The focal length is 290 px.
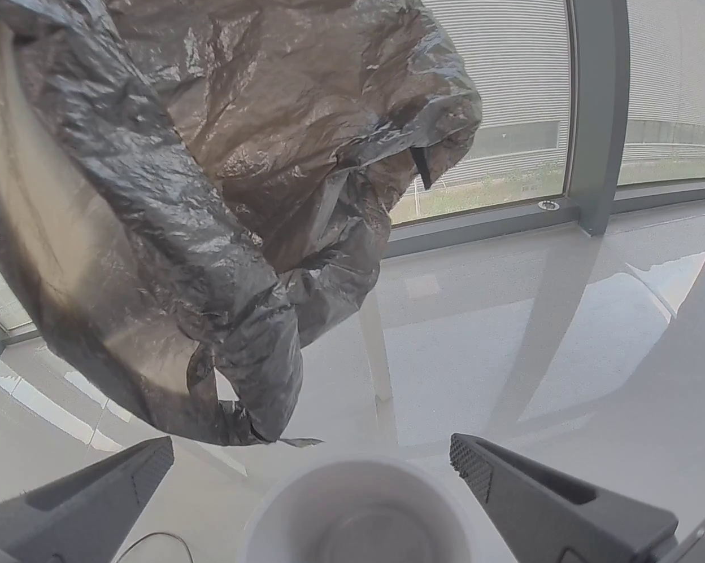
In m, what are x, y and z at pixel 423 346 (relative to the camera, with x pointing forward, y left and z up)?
(0.651, -0.162, -0.145)

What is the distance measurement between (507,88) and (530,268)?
50.2cm

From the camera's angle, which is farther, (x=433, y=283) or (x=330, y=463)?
(x=433, y=283)

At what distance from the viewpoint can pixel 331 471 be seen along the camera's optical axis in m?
0.272

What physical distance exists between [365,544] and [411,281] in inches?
24.91

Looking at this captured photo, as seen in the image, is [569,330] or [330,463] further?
[569,330]

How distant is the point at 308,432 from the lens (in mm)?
538

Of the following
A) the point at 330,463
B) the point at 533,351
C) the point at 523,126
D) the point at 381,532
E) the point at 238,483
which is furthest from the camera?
the point at 523,126

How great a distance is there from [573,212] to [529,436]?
2.500 ft

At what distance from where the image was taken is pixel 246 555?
0.202m

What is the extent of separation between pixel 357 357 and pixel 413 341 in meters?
0.133

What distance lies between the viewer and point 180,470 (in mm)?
485

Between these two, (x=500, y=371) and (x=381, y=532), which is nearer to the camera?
(x=381, y=532)

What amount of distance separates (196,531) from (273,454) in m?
0.222

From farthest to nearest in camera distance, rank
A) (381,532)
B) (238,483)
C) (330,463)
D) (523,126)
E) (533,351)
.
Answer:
(523,126)
(533,351)
(238,483)
(381,532)
(330,463)

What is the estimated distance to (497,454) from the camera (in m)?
0.074

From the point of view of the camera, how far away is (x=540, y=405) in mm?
490

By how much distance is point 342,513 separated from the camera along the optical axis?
1.205 feet

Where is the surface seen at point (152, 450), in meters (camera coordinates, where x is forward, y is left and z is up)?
(0.067, 0.060, -0.052)

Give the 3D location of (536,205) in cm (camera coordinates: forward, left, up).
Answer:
(88.1, -60.9, 25.1)

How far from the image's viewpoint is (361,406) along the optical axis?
56.7 centimetres

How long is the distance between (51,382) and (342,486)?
122.4 cm

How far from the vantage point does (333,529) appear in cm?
37.0
